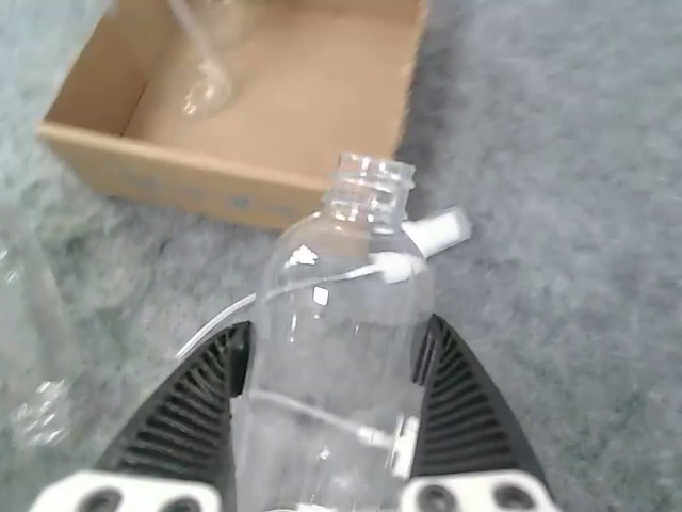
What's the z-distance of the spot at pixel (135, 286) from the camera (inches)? Close to 10 in.
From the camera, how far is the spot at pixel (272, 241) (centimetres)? Close to 26 cm.
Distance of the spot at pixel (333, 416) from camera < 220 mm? Yep.
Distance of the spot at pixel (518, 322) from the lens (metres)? About 0.24 m from the camera.
